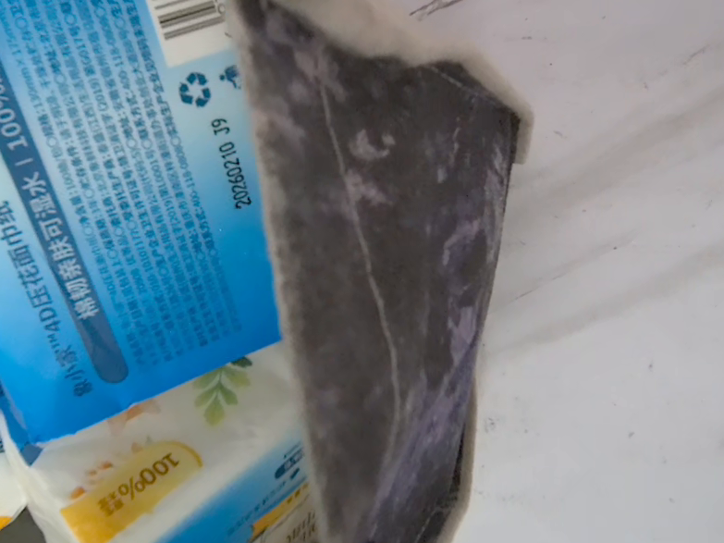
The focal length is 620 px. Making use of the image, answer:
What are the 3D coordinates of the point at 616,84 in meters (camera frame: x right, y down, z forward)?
(0.143, -0.100, 0.351)

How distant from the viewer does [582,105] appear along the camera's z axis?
352mm

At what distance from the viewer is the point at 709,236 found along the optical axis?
341 millimetres

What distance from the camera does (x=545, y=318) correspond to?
34.6 cm

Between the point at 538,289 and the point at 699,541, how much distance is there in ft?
0.46

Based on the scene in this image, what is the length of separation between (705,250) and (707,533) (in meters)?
0.14

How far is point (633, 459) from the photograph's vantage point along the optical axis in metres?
0.34

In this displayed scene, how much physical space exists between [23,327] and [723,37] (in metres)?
0.37

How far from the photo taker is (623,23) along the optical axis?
353 mm

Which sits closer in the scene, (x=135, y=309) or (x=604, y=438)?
(x=135, y=309)

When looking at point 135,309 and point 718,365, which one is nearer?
point 135,309

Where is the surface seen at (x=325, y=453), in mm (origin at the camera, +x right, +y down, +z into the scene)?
(-5, 21, 78)

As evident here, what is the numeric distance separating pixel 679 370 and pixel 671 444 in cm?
3.6

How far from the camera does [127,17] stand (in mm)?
124

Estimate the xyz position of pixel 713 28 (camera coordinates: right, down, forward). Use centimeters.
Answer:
(19.7, -12.9, 34.9)

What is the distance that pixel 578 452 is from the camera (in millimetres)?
340

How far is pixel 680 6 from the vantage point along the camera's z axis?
35.1 centimetres

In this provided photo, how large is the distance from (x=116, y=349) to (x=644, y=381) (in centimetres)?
28.6

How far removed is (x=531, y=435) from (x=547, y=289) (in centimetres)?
7.4

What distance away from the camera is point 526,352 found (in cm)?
34.5
